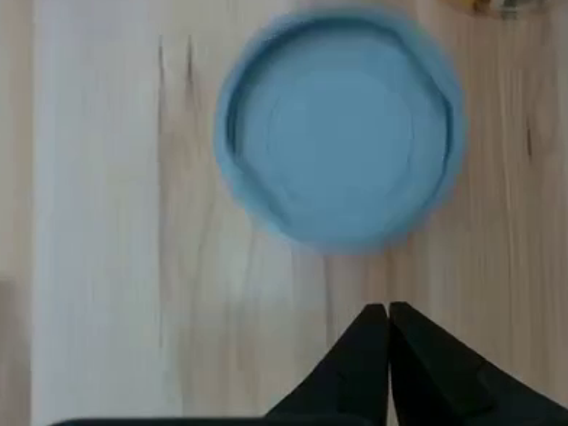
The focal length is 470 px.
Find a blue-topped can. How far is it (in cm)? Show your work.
Position in the image: (338, 126)
Edges: (213, 127), (464, 127)
Apparent size = 464 - 213 = 251 px
Actual size ≈ 6.5 cm
Distance = focal length × actual size / apparent size = 470 × 6.5 / 251 = 12.2 cm
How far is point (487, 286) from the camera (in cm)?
14.7
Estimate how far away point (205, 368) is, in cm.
15.0
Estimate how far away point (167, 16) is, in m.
0.16
